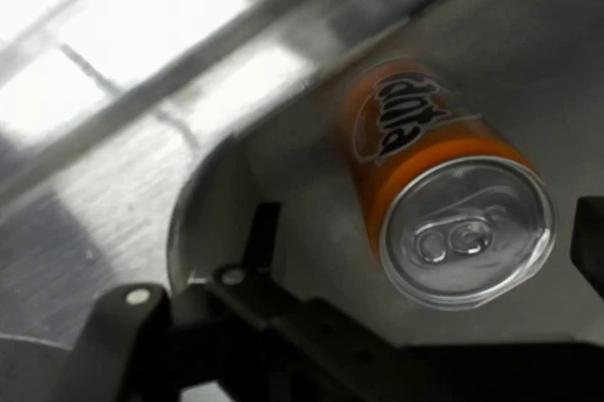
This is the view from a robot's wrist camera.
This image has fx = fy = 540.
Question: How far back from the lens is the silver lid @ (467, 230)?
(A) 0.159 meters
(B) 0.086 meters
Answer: (A) 0.159 meters

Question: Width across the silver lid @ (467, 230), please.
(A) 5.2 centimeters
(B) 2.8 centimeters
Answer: (A) 5.2 centimeters

